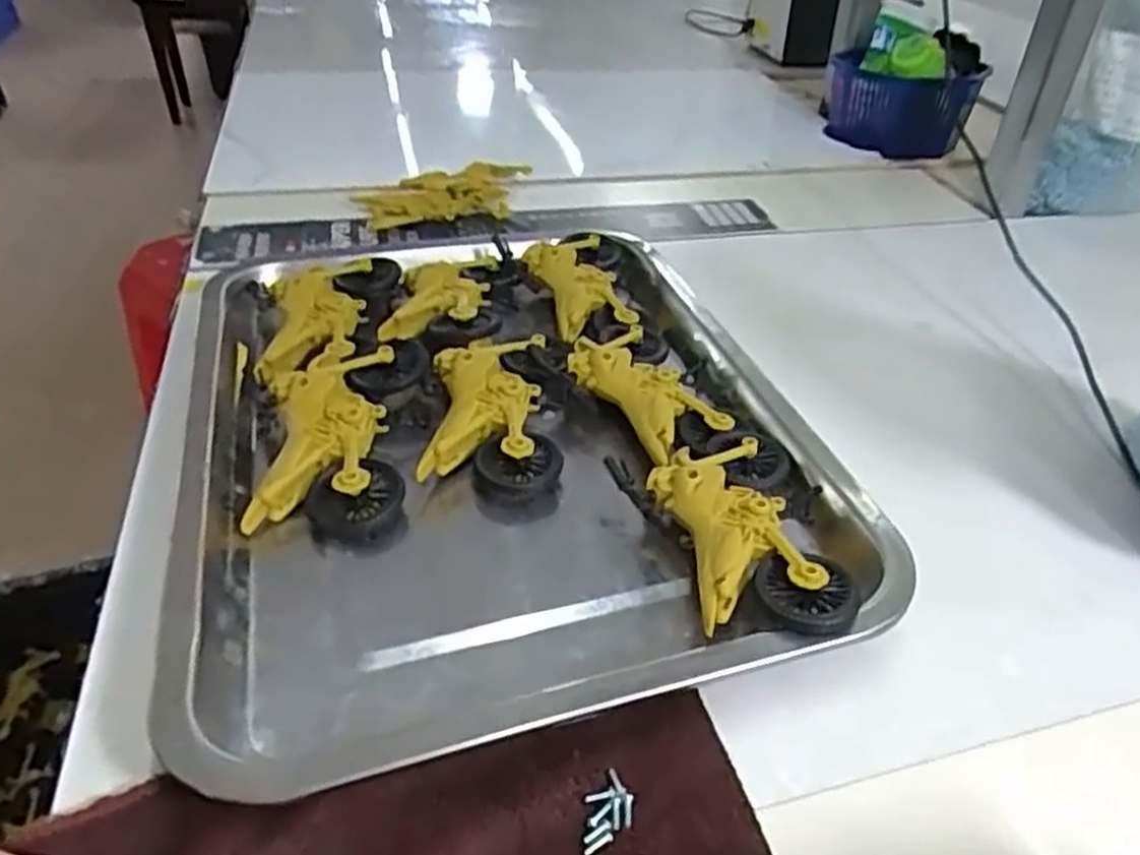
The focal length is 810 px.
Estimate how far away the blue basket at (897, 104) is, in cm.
79.8
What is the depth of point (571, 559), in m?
0.36
